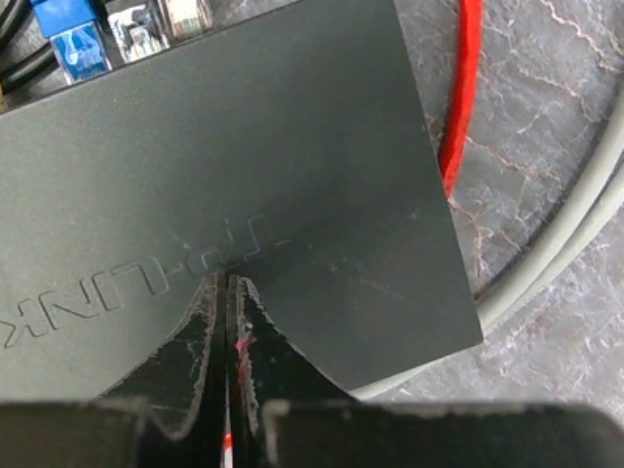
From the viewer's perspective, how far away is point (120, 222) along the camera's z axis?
0.143 m

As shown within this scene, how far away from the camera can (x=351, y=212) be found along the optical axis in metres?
0.153

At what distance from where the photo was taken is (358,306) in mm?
161

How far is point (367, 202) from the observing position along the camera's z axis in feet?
0.502

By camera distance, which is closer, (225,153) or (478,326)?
(225,153)

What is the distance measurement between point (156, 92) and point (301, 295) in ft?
0.203

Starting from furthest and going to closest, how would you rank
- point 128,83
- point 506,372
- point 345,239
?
point 506,372
point 345,239
point 128,83

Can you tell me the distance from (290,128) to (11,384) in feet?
0.318

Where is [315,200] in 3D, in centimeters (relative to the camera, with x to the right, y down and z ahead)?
(0.1, -0.8, 15.0)

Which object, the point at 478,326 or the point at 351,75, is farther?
the point at 478,326

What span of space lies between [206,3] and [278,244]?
0.060 meters

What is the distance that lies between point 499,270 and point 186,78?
0.120 m

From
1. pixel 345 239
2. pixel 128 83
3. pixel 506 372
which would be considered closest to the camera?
pixel 128 83

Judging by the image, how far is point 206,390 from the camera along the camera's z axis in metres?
0.083

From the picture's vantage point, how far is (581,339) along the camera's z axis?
218 mm

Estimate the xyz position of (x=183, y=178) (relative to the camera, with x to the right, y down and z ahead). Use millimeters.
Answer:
(-31, -13, 142)

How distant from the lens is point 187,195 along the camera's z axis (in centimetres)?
14.4

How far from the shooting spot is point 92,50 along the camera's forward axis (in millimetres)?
138

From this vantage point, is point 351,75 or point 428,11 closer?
point 351,75

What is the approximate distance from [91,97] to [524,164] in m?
0.128

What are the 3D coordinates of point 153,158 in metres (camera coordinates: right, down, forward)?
(-0.037, -0.018, 0.140)

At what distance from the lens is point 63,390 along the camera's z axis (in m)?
0.154

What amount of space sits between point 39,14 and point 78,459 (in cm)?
12.9
